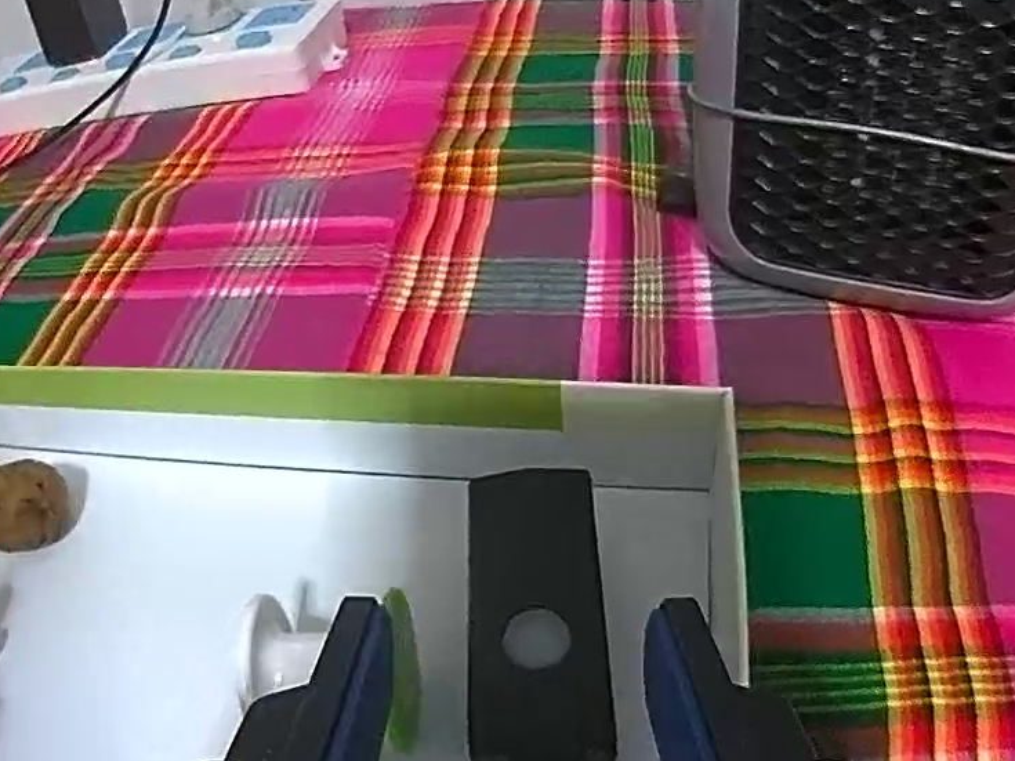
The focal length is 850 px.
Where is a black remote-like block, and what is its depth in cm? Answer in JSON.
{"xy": [543, 713], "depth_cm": 14.6}
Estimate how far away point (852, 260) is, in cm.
22.4
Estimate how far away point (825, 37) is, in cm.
18.8
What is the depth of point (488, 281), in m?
0.270
